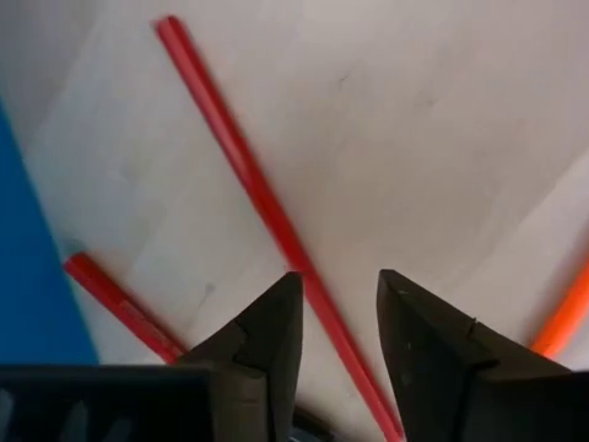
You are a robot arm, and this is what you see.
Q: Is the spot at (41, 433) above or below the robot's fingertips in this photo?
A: below
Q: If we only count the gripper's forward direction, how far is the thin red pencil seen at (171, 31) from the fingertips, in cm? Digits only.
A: 2.8
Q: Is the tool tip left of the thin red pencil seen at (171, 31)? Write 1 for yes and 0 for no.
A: 0
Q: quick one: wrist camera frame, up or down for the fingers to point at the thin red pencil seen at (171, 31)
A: up
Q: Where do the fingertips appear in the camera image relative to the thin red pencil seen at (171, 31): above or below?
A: below
